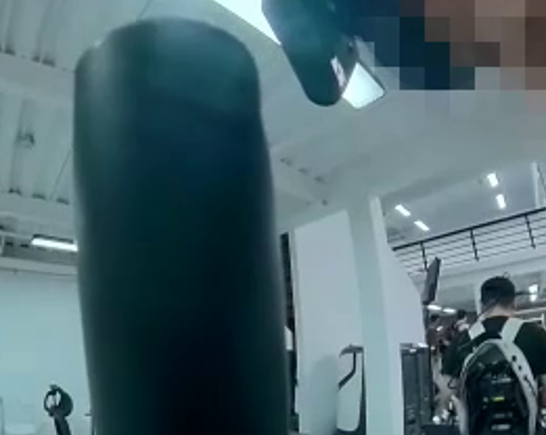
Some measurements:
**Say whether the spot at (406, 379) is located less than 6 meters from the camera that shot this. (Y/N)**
Y

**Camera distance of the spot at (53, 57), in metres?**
Approximately 1.45 meters

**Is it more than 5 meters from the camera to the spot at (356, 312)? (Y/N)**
N

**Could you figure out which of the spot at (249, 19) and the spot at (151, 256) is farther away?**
The spot at (249, 19)

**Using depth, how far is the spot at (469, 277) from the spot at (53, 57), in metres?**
Approximately 8.56 meters

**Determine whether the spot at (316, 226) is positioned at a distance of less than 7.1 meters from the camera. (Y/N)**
Y

